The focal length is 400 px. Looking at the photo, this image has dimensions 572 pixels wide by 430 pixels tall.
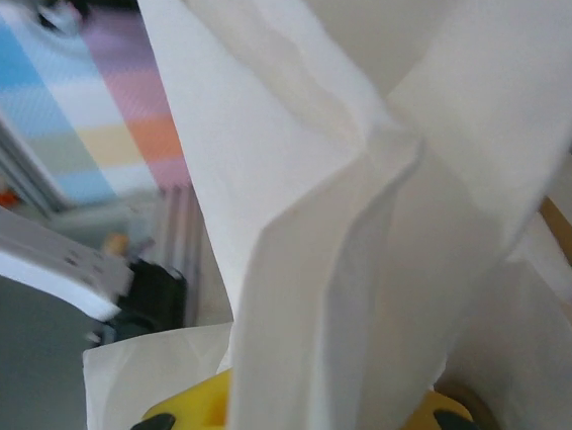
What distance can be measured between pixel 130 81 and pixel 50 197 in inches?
12.67

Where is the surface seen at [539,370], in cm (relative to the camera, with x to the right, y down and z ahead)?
(18.5, 11.4, 28.1)

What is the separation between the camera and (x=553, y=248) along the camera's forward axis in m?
0.572

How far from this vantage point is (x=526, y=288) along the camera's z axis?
0.267m

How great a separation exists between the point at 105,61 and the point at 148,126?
0.409 ft

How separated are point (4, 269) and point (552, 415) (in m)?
0.505

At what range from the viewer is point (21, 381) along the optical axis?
22.17 inches

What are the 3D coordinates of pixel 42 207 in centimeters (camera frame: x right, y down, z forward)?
(-46.3, -1.3, 76.2)

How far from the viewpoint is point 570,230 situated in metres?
0.572

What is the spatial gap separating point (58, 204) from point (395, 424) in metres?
0.870

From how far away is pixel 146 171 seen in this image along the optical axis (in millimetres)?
755

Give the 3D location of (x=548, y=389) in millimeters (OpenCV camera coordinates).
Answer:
(189, 125, 277)

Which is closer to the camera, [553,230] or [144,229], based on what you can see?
[553,230]

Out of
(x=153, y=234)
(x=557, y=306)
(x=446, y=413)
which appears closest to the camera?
(x=446, y=413)

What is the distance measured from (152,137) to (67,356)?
37.1 cm

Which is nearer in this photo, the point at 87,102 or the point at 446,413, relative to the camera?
the point at 446,413

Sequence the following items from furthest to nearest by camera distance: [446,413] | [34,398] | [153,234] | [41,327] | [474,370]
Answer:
1. [153,234]
2. [41,327]
3. [34,398]
4. [474,370]
5. [446,413]

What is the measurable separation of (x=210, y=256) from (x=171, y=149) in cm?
20.9

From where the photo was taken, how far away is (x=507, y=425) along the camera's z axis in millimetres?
363

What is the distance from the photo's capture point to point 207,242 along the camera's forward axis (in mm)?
696

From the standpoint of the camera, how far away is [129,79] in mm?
609

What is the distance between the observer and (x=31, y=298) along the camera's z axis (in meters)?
0.656

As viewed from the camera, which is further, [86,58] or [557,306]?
[86,58]
